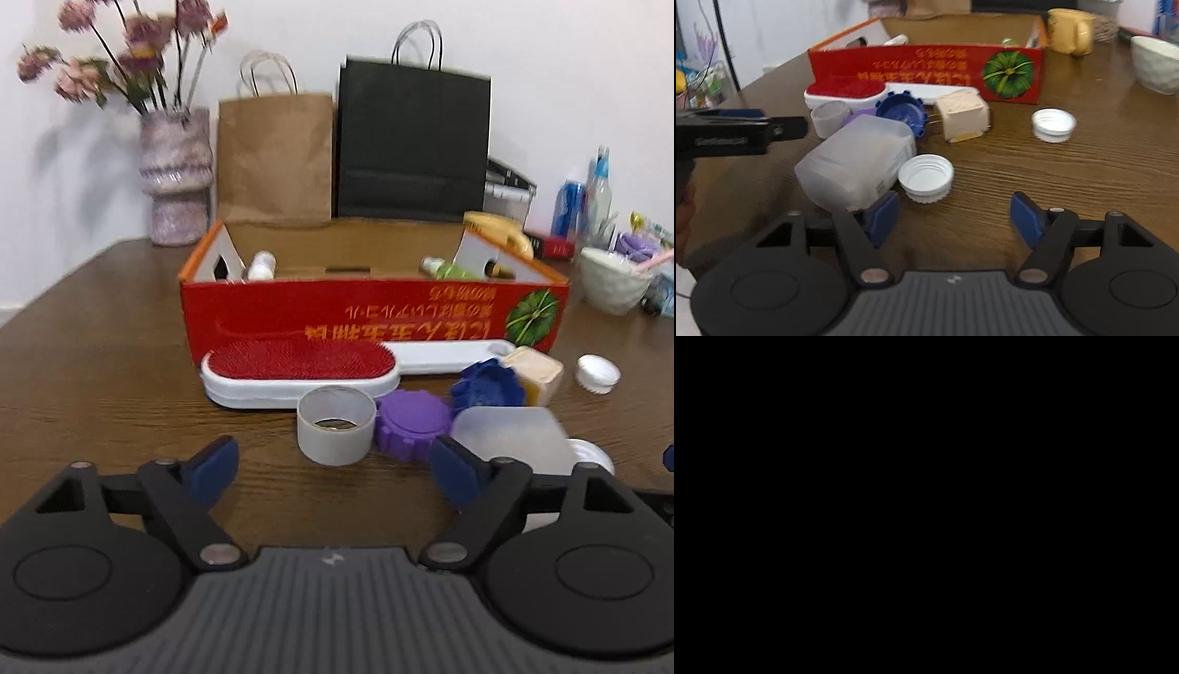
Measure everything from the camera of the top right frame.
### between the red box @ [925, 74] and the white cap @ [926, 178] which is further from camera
The red box is the more distant one.

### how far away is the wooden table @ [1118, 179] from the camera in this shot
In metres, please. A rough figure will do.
Roughly 0.20 m.

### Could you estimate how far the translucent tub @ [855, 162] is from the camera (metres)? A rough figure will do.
It's 0.18 m away.

